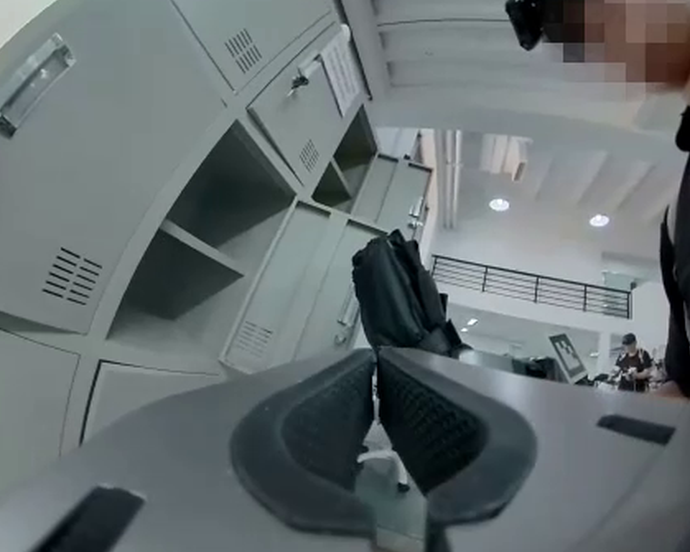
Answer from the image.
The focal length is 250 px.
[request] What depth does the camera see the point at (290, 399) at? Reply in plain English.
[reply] Looks like 7.5 cm.
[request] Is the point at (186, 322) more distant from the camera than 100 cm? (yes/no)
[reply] No
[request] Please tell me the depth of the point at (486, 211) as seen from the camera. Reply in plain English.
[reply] The camera is 507.1 cm from the point at (486, 211).
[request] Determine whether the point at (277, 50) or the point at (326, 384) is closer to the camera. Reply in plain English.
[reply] The nearer one is the point at (326, 384).
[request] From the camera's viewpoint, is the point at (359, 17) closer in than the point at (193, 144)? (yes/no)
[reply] No
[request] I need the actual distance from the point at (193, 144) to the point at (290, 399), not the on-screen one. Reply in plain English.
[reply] That's roughly 42.3 cm.
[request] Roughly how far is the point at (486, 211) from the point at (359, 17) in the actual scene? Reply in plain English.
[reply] Estimated: 520.6 cm.
